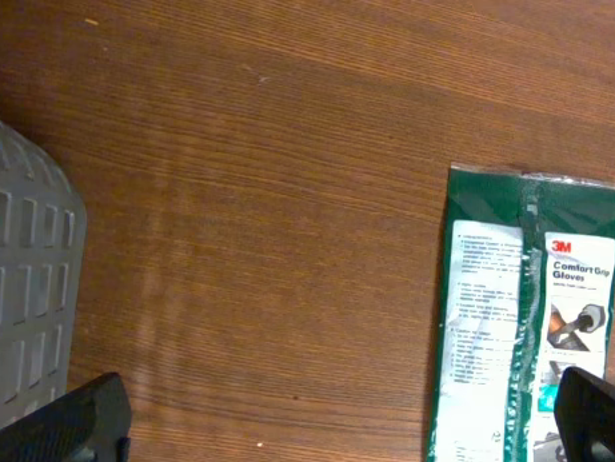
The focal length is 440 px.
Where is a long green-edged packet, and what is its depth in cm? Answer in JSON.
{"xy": [535, 222], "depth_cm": 32.6}
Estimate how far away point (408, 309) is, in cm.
32.7
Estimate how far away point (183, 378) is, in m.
0.31
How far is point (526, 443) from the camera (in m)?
0.31
